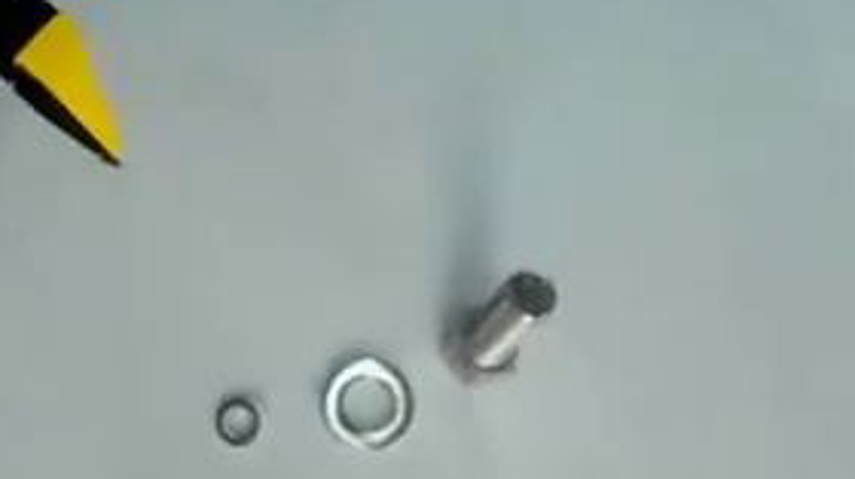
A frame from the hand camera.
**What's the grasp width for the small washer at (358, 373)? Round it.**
3 cm

